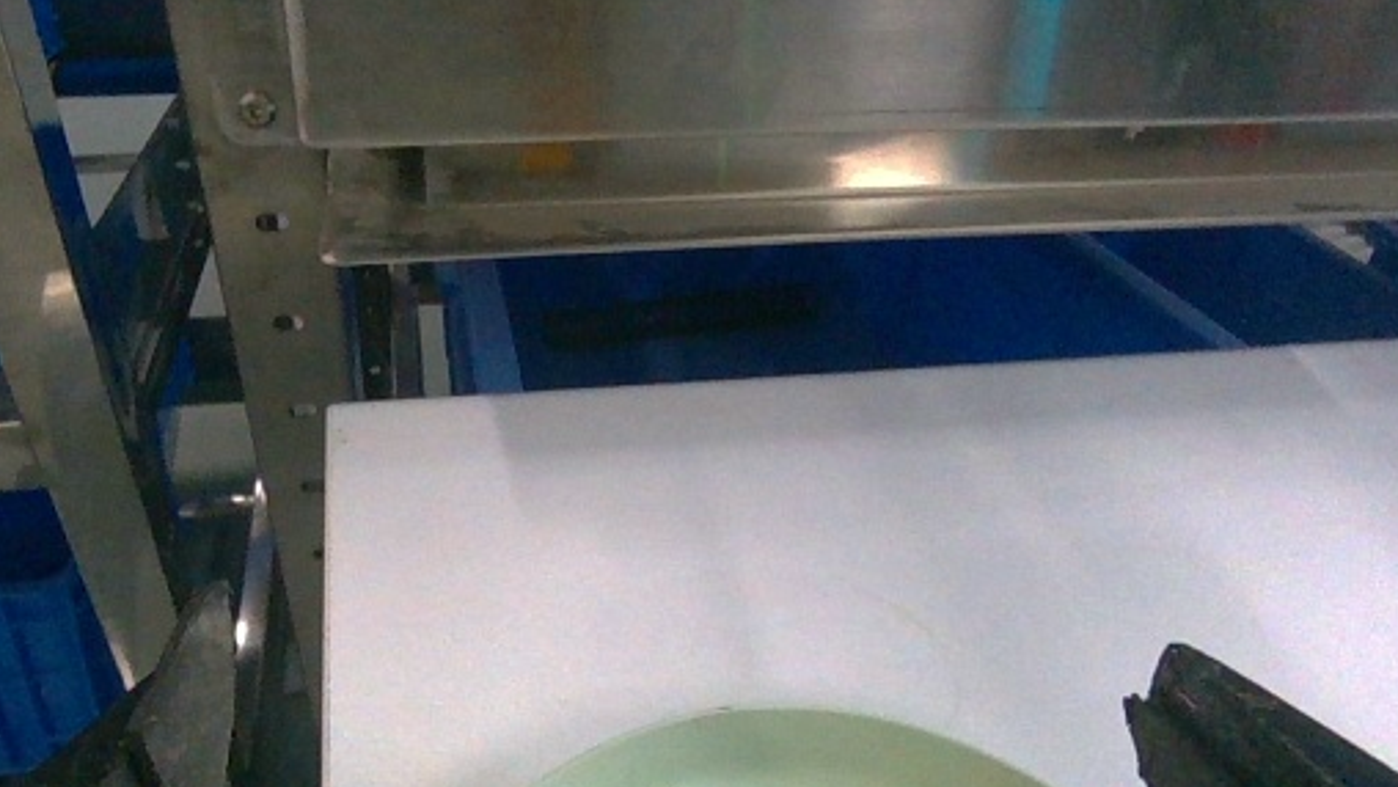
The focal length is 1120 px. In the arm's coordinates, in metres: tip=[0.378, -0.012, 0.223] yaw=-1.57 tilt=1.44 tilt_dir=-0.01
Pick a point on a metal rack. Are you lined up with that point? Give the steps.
Metal rack: at (4, 265)
Going straight down, the gripper lands: below the picture
Gap right in the picture: about -0.205 m
Gap up in the picture: about 0.290 m
Picture right, in the arm's axes = (cos(yaw), sin(yaw)) = (cos(-1.57), sin(-1.57)) = (0.001, -1.000)
Picture up, in the arm's axes = (-sin(yaw), cos(yaw)) = (1.000, 0.001)
Move = gap right * picture right + gap up * picture up = -0.205 * (0.001, -1.000) + 0.290 * (1.000, 0.001) = (0.290, 0.205) m
Target = tip + move = (0.378, -0.012) + (0.290, 0.205) = (0.668, 0.193) m
Distance to move = sqrt(0.290^2 + 0.205^2) = 0.355 m
Lined up (within 0.02 m)? 0.355 >= 0.02, so no
